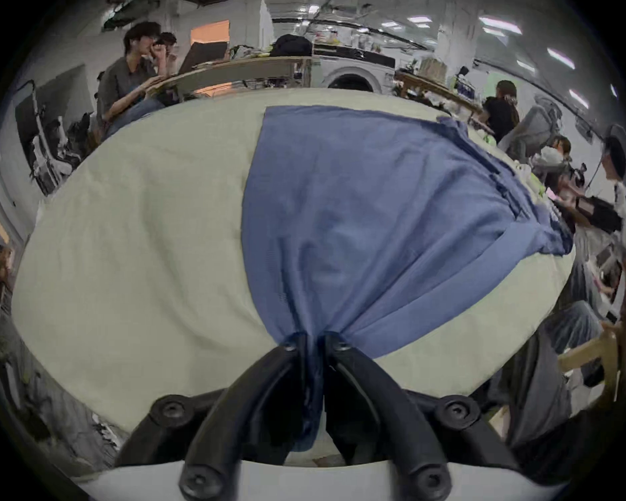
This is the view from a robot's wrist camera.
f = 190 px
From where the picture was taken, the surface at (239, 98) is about 48 centimetres away.
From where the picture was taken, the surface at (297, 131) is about 25 centimetres away.
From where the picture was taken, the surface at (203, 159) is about 20 centimetres away.
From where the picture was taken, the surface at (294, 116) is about 30 centimetres away.
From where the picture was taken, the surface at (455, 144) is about 33 centimetres away.
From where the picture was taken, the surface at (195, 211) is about 15 centimetres away.
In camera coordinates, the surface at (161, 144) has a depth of 25 centimetres.
